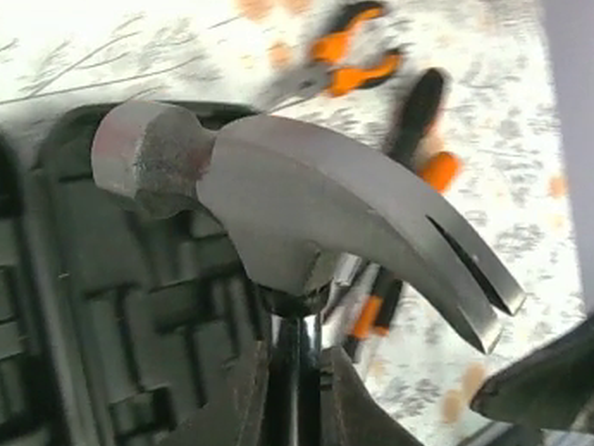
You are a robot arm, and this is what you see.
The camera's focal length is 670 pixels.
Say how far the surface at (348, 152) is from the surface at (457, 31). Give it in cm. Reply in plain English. A string stretched from the surface at (348, 152) to the surface at (457, 31) would measure 54.1cm.
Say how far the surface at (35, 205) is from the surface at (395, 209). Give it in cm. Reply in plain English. A string stretched from the surface at (35, 205) to the surface at (395, 209) would measure 23.1cm.
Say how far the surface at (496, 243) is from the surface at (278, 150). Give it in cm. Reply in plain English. A string stretched from the surface at (496, 243) to the surface at (278, 150) would measure 54.8cm.
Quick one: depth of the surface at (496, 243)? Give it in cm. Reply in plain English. The camera is separated from the surface at (496, 243) by 61.6cm.
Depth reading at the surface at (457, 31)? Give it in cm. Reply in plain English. The surface at (457, 31) has a depth from the camera of 60.2cm.
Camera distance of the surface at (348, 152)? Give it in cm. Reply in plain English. From the viewpoint of this photo, the surface at (348, 152) is 10.2cm away.
